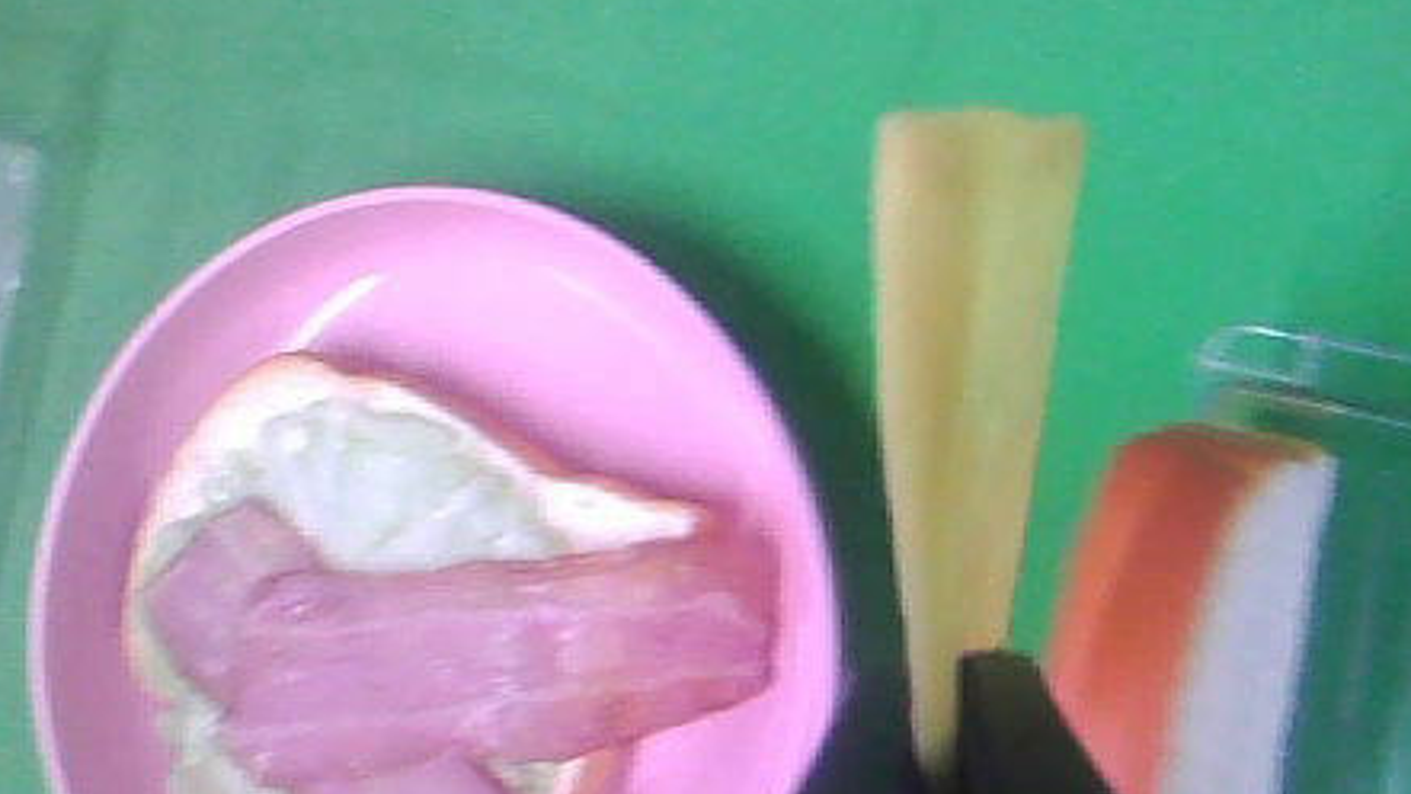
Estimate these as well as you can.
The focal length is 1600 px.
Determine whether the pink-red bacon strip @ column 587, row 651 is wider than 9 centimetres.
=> no
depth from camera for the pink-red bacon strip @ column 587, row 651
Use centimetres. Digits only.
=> 35.7
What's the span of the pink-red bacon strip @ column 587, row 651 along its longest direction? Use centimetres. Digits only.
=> 12.6
